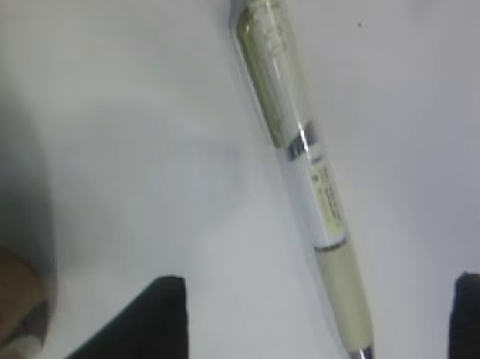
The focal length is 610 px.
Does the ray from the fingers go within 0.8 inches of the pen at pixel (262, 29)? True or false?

false

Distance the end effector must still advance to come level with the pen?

3.4 inches

